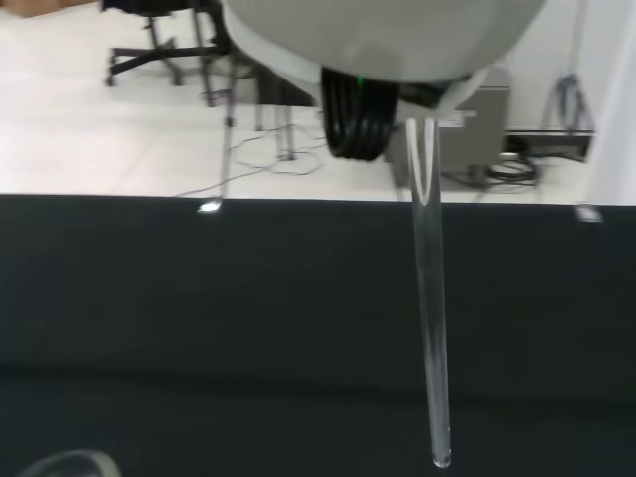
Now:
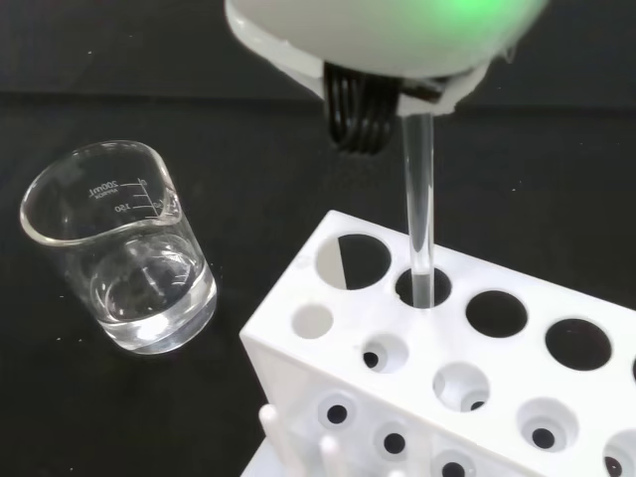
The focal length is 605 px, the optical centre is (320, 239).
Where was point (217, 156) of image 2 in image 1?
[140, 429]
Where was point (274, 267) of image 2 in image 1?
out of view
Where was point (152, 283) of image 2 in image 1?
out of view
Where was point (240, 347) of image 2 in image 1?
out of view
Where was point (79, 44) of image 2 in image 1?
[25, 314]
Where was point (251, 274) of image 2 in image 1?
out of view
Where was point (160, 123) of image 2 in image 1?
[93, 395]
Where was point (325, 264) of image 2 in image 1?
out of view
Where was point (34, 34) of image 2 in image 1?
out of view
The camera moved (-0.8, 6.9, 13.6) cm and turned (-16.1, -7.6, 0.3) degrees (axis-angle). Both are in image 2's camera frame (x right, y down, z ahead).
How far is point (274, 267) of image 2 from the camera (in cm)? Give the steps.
In image 1: out of view, so can't triangulate
Estimated depth ≈ 36.2 cm
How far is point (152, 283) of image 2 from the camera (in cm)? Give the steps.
In image 1: out of view, so can't triangulate
Estimated depth ≈ 31.2 cm
